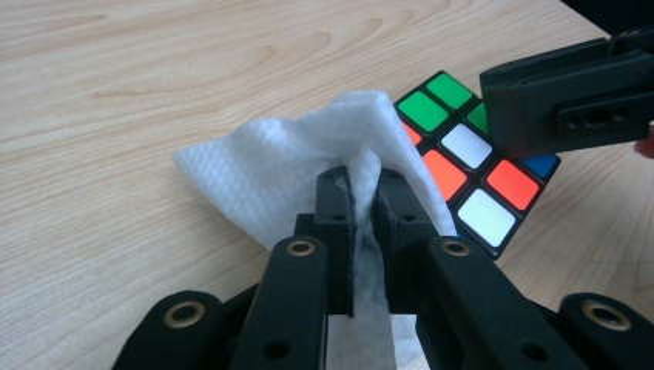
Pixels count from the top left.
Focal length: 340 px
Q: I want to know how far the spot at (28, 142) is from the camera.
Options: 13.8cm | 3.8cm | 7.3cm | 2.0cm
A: 13.8cm
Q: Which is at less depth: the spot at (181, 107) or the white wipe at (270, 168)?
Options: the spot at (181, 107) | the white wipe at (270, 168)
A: the white wipe at (270, 168)
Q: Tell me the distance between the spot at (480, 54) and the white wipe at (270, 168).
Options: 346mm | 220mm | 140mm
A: 220mm
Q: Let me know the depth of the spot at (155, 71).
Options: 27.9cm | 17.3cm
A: 17.3cm
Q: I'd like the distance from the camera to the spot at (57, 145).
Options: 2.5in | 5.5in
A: 5.5in
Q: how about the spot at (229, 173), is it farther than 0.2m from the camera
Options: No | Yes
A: No
